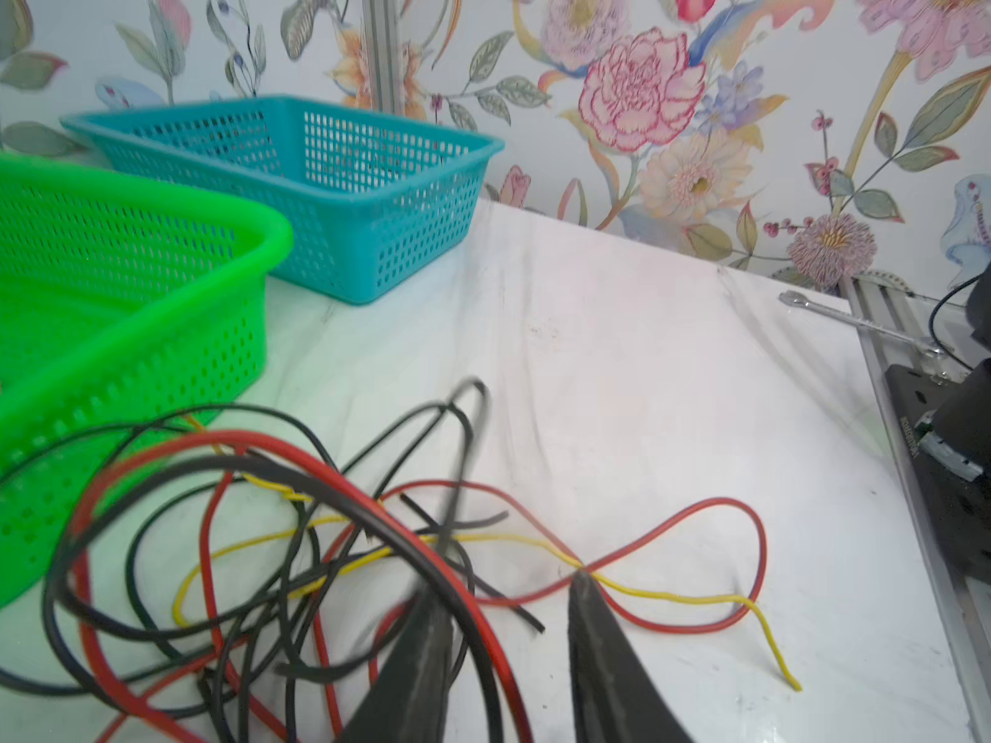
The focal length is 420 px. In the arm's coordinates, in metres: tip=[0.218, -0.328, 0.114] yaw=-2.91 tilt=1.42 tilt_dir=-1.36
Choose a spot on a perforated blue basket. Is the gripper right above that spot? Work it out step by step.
Perforated blue basket: at (391, 202)
Going straight down, the gripper lands: below the image
Error right in the image: about -0.093 m
Error up in the image: about 0.288 m
Image right, in the arm's axes = (cos(yaw), sin(yaw)) = (cos(-2.91), sin(-2.91)) = (-0.973, -0.230)
Image up, in the arm's axes = (-sin(yaw), cos(yaw)) = (0.230, -0.973)
Move = error right * image right + error up * image up = -0.093 * (-0.973, -0.230) + 0.288 * (0.230, -0.973) = (0.157, -0.259) m
New position = tip + move = (0.218, -0.328) + (0.157, -0.259) = (0.375, -0.587) m
Length of the move = sqrt(0.157^2 + (-0.259)^2) = 0.303 m
Lined up (within 0.02 m)? 0.303 >= 0.02, so no
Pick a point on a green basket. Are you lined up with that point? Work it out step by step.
Green basket: at (94, 277)
Going straight down, the gripper lands: below the image
Error right in the image: about -0.319 m
Error up in the image: about 0.252 m
Image right, in the arm's axes = (cos(yaw), sin(yaw)) = (cos(-2.91), sin(-2.91)) = (-0.973, -0.230)
Image up, in the arm's axes = (-sin(yaw), cos(yaw)) = (0.230, -0.973)
Move = error right * image right + error up * image up = -0.319 * (-0.973, -0.230) + 0.252 * (0.230, -0.973) = (0.368, -0.172) m
New position = tip + move = (0.218, -0.328) + (0.368, -0.172) = (0.586, -0.500) m
Length of the move = sqrt(0.368^2 + (-0.172)^2) = 0.406 m
Lined up (within 0.02 m)? 0.406 >= 0.02, so no
